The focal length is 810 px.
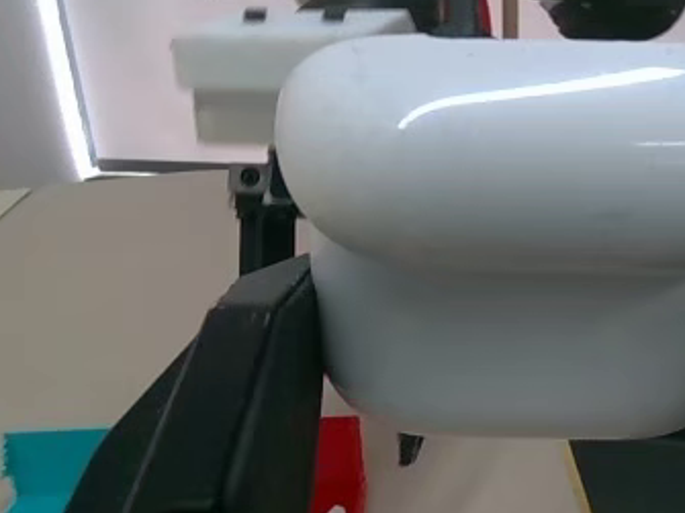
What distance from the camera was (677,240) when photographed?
69 mm

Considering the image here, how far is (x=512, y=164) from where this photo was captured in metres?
0.070

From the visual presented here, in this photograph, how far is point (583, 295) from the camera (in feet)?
0.273

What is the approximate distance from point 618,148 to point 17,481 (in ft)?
1.030

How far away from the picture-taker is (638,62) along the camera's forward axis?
0.073 m

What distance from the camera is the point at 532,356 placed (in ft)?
0.288

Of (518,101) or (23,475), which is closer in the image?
(518,101)

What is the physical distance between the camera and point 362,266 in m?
0.087

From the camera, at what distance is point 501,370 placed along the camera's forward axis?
0.089 meters

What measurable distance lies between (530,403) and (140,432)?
4.3cm

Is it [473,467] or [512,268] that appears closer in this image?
[512,268]

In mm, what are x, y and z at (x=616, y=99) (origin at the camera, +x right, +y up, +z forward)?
(25, 14, 70)

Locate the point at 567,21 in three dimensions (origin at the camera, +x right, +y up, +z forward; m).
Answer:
(0.102, 0.107, 0.355)

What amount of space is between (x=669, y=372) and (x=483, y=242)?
0.030 meters

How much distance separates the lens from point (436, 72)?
0.075 meters

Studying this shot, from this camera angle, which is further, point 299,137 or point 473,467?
point 473,467

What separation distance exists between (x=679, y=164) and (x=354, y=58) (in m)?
0.032

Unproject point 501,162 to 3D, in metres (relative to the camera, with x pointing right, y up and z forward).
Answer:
(0.014, 0.008, 0.070)

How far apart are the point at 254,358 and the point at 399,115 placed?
0.026 metres

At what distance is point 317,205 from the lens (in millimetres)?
77
